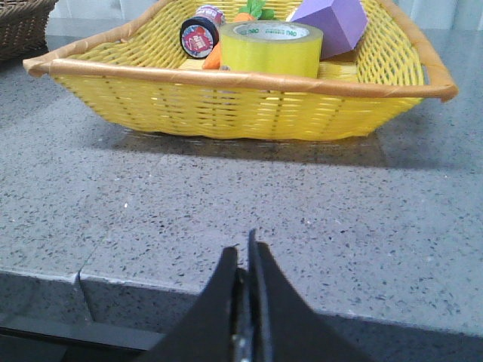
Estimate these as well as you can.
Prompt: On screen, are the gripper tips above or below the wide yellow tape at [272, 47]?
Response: Below.

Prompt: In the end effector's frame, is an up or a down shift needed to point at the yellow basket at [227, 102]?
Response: Up.

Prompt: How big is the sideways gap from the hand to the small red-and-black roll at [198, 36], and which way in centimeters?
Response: Left 5.7 cm.

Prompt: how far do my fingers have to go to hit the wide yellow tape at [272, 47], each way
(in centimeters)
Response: Right 2.7 cm; up 5.8 cm; forward 28.0 cm.

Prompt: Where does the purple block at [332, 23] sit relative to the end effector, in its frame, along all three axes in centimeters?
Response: Right 9.7 cm; up 8.0 cm; forward 34.7 cm.

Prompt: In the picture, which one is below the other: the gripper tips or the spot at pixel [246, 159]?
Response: The gripper tips.

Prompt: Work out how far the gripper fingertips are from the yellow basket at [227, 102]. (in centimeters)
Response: Around 16.9 cm.

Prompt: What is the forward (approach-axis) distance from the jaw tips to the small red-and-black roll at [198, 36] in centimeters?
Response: Around 39.6 cm.

